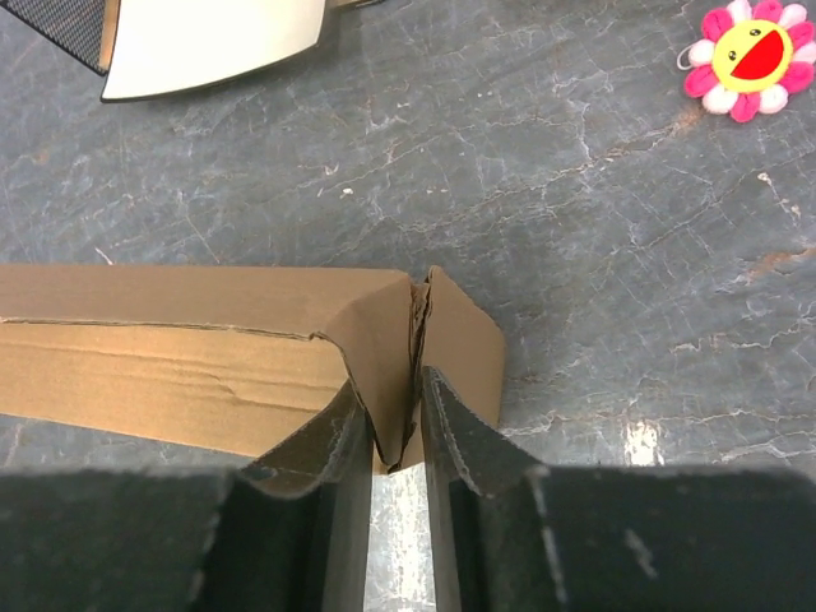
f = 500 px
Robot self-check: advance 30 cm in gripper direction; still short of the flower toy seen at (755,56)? no
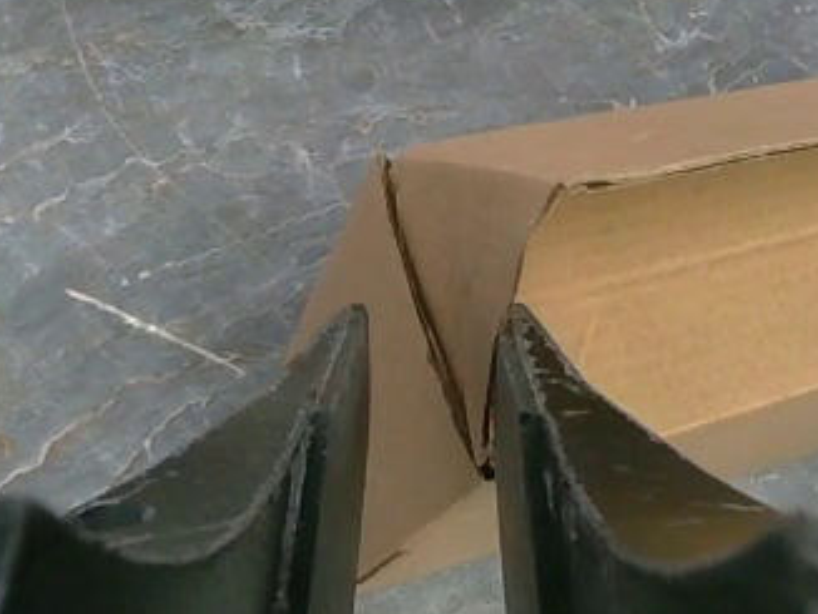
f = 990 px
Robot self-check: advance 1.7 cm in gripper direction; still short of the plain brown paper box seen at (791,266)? yes
